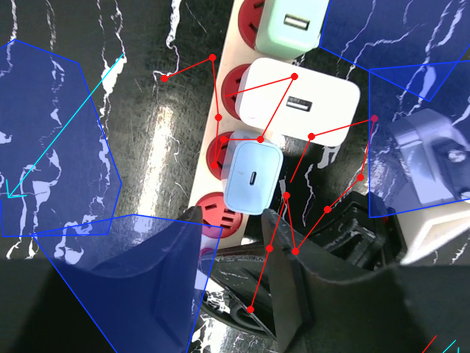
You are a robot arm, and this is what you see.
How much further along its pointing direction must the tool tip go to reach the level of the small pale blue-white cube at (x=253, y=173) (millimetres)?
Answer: 25 millimeters.
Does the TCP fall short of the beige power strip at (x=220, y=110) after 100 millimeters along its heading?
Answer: No.
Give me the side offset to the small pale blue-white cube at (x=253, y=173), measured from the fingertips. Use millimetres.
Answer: 12 millimeters right.
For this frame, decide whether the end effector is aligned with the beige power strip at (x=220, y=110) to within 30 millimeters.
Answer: Yes.
